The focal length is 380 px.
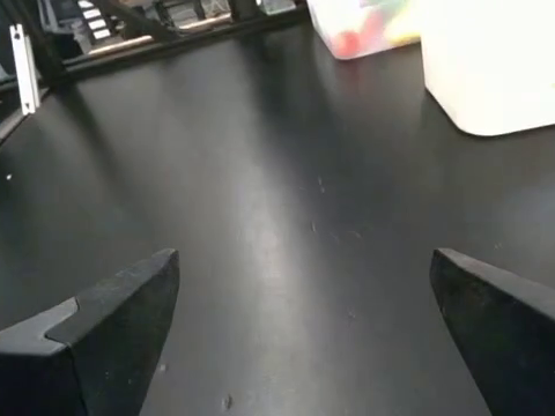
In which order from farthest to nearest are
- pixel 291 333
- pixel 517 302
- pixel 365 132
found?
pixel 365 132 → pixel 291 333 → pixel 517 302

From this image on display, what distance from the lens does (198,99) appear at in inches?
18.72

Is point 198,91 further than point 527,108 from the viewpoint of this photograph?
Yes

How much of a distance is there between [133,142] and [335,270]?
302 millimetres

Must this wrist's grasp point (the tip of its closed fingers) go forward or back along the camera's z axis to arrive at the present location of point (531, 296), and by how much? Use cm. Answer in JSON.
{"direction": "back", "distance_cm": 3.5}

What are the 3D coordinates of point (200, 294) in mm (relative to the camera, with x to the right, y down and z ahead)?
(-49, 55, 242)

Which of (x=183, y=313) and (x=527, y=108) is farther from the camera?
(x=527, y=108)

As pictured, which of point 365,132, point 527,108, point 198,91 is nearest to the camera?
point 527,108

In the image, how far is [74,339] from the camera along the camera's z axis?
61mm

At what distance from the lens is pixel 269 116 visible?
0.395m

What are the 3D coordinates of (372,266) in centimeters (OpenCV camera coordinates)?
(5.8, 3.5, 22.7)

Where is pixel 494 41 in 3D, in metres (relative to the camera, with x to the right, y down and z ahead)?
(0.143, -0.111, 0.246)

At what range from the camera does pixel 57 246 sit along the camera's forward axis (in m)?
0.314

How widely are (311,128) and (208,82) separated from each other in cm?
22.4

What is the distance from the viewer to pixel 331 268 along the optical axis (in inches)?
9.17

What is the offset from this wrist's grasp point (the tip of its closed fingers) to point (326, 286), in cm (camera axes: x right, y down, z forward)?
(1.8, 2.8, 11.5)

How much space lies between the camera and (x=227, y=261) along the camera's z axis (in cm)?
25.7

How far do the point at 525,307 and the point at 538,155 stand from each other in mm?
243

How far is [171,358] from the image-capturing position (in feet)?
0.698

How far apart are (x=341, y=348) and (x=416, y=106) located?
0.797ft

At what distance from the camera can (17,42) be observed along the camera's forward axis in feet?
2.013

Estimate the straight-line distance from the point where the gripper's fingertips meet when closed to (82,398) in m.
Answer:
0.065

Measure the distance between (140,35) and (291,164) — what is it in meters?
0.550

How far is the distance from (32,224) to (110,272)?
132mm

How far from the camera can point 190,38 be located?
0.676 meters

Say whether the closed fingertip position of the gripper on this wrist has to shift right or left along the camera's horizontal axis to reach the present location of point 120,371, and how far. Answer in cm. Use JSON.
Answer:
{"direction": "left", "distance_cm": 4.2}

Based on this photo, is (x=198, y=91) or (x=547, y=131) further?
(x=198, y=91)
